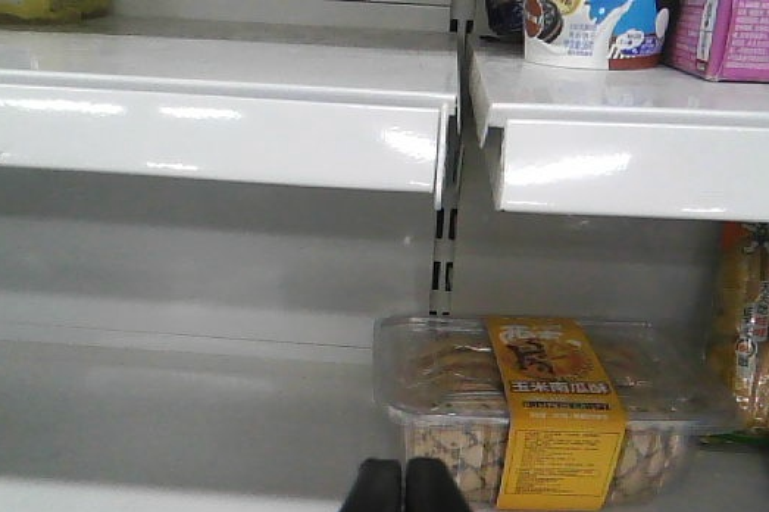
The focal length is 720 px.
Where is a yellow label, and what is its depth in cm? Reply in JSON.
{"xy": [553, 412], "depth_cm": 45.5}
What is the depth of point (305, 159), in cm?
25.5
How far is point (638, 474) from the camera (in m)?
0.489
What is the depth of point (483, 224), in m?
0.628
